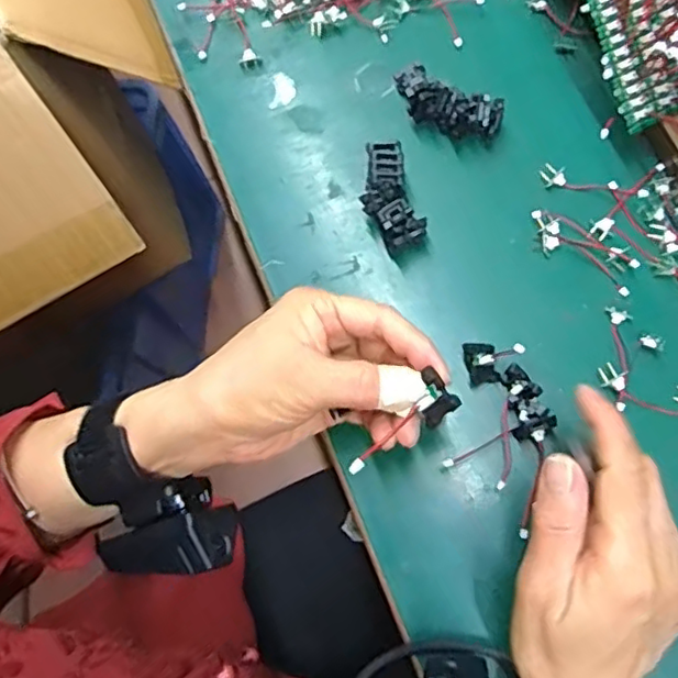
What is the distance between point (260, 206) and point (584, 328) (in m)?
0.215

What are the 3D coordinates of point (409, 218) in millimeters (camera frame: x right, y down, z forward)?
(44, -73, 389)

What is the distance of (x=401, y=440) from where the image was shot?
29.7cm

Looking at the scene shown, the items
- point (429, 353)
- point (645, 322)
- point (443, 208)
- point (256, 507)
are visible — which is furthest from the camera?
point (256, 507)

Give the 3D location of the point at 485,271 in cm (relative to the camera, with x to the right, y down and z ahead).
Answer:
(9.1, -4.2, 39.7)

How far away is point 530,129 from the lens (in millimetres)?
416

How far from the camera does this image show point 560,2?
0.430 m

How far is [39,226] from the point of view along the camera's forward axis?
20.74 inches

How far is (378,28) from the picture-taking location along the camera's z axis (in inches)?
17.57

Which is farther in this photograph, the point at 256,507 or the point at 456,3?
the point at 256,507

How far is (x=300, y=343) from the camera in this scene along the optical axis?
0.306 metres

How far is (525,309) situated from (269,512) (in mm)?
299

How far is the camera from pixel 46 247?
53.6cm

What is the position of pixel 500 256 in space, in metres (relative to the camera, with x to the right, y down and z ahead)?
(0.101, -0.052, 0.398)

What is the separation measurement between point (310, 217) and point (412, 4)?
0.171 meters

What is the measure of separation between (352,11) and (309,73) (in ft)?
0.176

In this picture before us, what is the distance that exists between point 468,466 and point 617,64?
0.244 meters

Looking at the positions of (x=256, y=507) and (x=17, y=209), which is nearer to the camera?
(x=17, y=209)

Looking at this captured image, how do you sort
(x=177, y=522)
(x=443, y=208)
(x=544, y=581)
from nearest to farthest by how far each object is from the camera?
(x=544, y=581) < (x=177, y=522) < (x=443, y=208)

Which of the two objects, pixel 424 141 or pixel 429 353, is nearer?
pixel 429 353

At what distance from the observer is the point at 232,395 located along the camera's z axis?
0.302 meters

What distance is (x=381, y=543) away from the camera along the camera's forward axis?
14.84 inches

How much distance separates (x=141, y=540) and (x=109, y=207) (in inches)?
11.67
